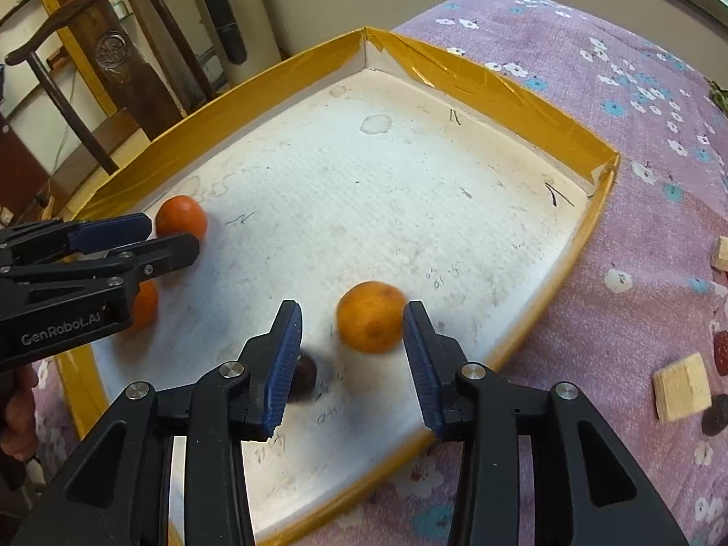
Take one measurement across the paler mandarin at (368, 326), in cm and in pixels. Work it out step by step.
Real size ≈ 3.1 cm
Edges: (365, 353), (375, 281)
Apparent size = sqrt((375 - 365)^2 + (353 - 281)^2) = 73 px
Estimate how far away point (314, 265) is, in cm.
16.8
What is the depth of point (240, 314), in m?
0.157
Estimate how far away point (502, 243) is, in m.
0.160
